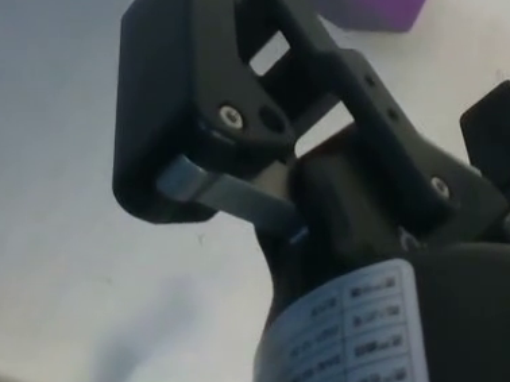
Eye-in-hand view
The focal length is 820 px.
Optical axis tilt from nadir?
51°.
